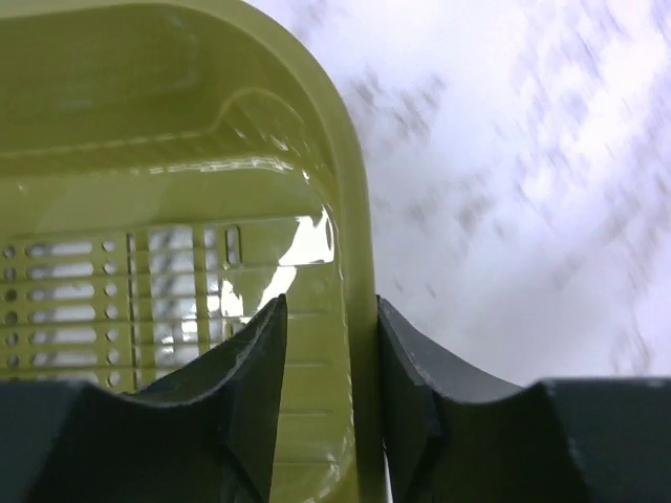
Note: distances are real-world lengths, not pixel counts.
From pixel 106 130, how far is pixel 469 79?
23.7 cm

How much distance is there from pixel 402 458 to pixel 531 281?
0.225 metres

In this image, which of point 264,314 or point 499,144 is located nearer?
point 264,314

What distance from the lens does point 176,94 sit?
197 millimetres

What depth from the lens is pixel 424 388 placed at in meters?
0.072

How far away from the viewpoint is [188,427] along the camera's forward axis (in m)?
0.051

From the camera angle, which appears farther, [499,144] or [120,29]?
[499,144]

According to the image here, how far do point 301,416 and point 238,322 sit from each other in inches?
2.77

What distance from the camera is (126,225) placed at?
0.276 m

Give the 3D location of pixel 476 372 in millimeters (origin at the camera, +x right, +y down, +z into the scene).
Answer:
(29, 25, 83)

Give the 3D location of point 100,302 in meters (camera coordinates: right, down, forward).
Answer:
(-0.157, 0.033, 0.273)

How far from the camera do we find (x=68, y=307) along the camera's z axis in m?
0.275

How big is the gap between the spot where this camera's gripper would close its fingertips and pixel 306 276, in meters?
0.111

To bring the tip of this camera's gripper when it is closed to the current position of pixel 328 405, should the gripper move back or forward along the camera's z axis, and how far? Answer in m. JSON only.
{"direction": "forward", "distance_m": 0.101}

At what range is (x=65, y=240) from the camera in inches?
11.08

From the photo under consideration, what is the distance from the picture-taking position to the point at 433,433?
61mm

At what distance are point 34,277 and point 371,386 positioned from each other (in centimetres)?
27.7

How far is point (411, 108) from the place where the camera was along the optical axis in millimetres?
290

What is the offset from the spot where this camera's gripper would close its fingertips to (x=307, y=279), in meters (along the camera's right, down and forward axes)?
(-0.014, -0.004, 0.110)

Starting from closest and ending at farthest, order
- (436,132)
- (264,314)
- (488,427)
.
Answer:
(488,427) < (264,314) < (436,132)

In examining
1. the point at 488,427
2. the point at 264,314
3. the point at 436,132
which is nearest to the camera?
the point at 488,427

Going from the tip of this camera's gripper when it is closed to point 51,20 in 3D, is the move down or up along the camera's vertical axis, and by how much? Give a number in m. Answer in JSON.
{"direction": "up", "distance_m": 0.103}

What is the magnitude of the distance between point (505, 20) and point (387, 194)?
0.148 meters

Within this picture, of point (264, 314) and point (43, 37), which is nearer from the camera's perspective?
point (264, 314)

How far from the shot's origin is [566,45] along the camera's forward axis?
0.921 feet

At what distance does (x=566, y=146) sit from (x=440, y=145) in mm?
85

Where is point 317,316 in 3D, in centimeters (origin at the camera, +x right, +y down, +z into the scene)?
(-1.0, 4.0, 25.5)
